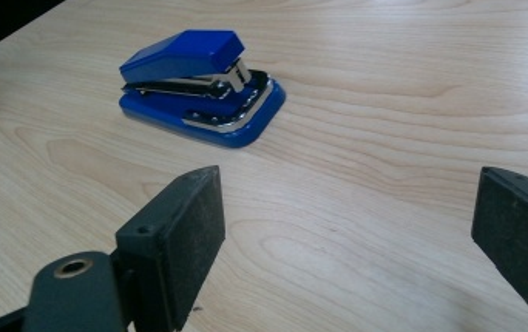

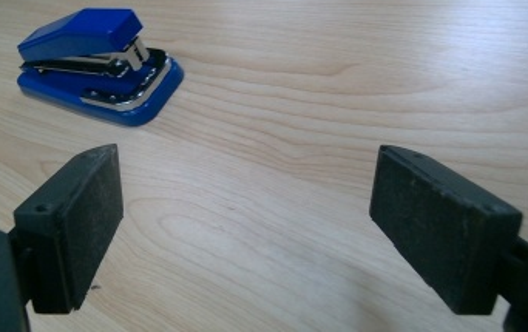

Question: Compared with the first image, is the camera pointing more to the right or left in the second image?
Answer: Right.

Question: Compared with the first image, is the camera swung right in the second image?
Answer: Yes.

